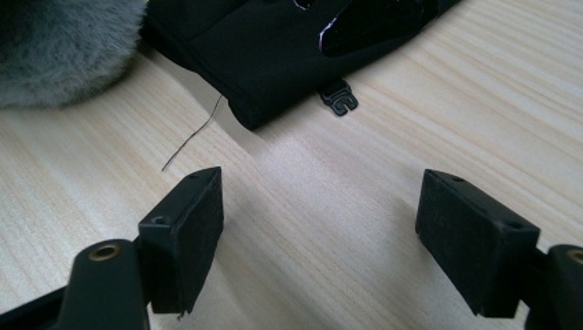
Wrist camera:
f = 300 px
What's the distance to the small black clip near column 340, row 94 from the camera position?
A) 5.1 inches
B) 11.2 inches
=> A) 5.1 inches
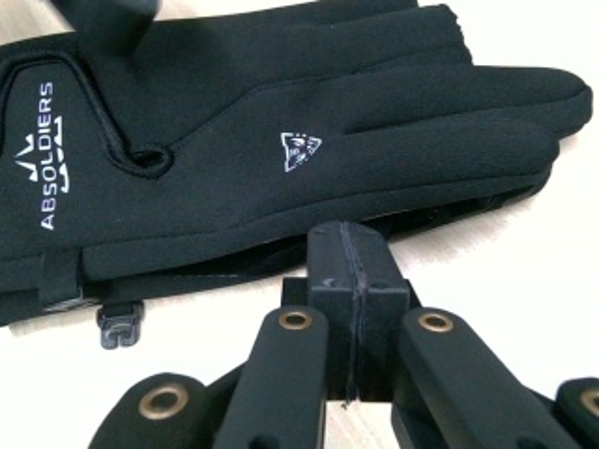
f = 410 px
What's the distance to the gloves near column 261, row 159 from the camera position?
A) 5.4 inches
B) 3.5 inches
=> A) 5.4 inches
